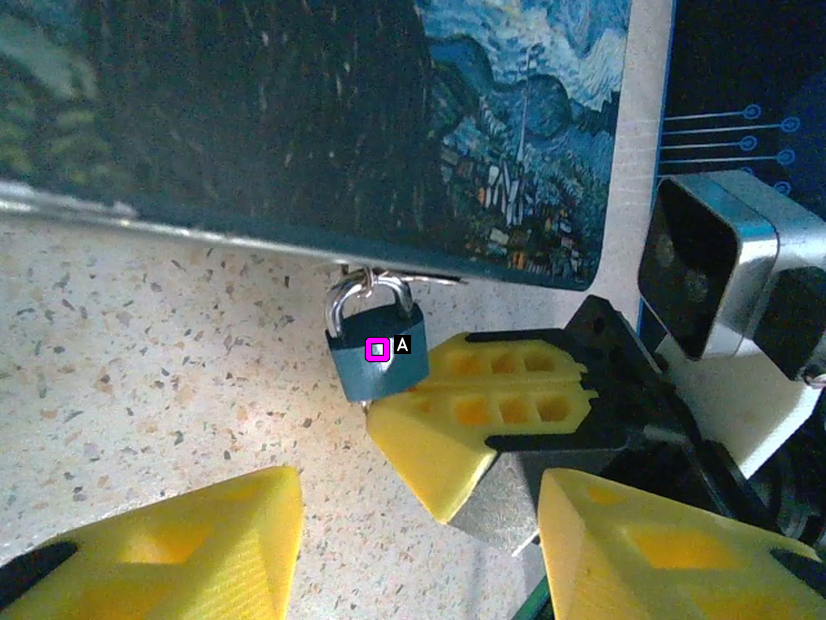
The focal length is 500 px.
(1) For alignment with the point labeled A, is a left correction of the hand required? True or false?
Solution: True.
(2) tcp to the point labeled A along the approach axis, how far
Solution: 3.7 centimeters.
